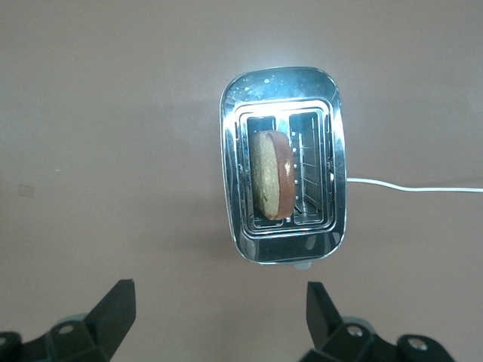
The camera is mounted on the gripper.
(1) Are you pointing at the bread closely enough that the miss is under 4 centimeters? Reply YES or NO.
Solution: NO
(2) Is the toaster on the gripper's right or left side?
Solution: right
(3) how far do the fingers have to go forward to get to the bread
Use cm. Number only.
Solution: 17.5
